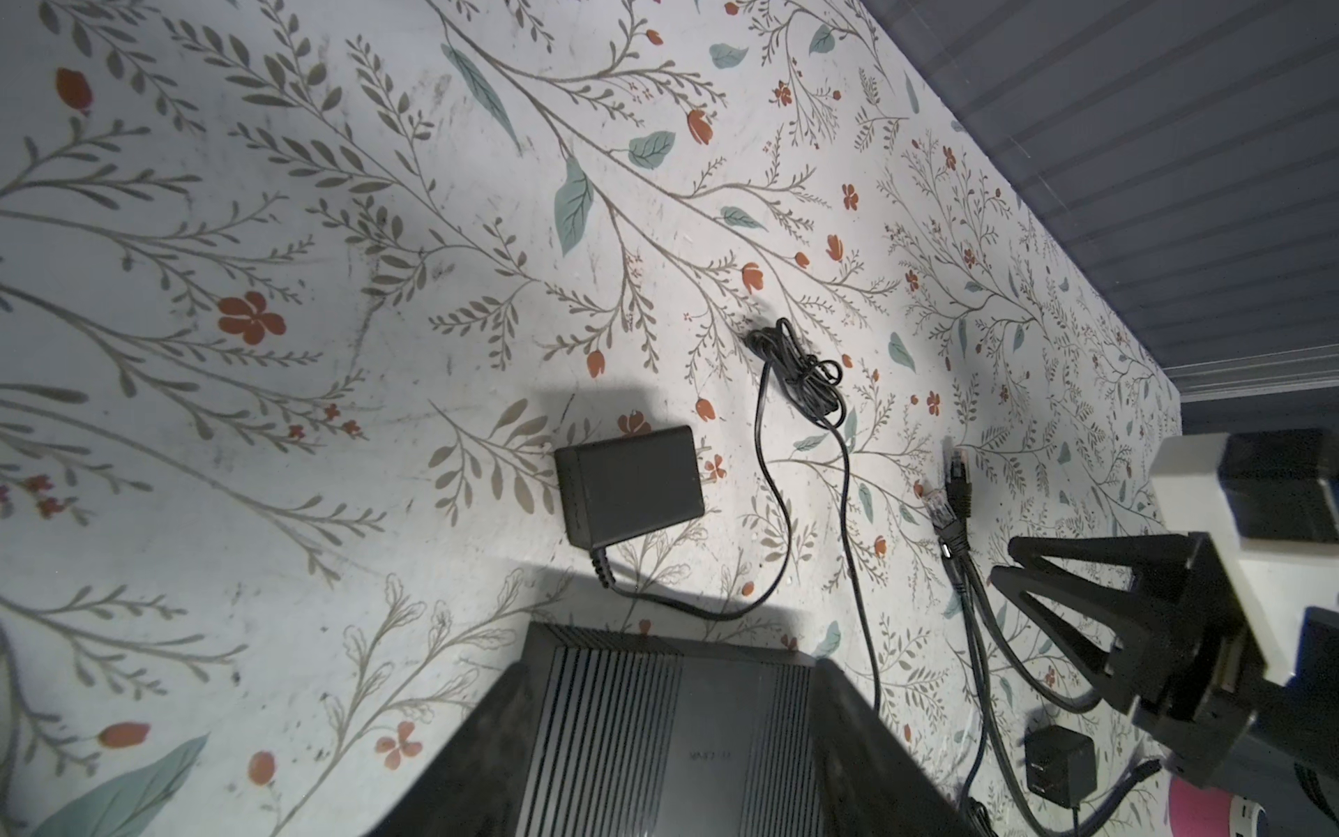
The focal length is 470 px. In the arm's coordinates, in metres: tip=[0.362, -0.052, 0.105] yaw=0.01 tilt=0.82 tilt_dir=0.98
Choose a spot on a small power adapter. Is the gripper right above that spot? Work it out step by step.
Small power adapter: pixel (630, 483)
Where the gripper would land: (533, 610)
Error right in the image ≈ 0.025 m
Error up in the image ≈ 0.042 m
Image right, in the arm's axes = (cos(yaw), sin(yaw)) = (cos(0.01), sin(0.01)) = (1.000, 0.010)
Image up, in the arm's axes = (-sin(yaw), cos(yaw)) = (-0.010, 1.000)
Move = error right × image right + error up × image up = 0.025 × (1.000, 0.010) + 0.042 × (-0.010, 1.000) = (0.025, 0.042) m
Goal = tip + move = (0.362, -0.052) + (0.025, 0.042) = (0.387, -0.010) m
Length of the move = √(0.025² + 0.042²) = 0.049 m
Lined up (within 0.02 m)? 0.049 ≥ 0.02, so no
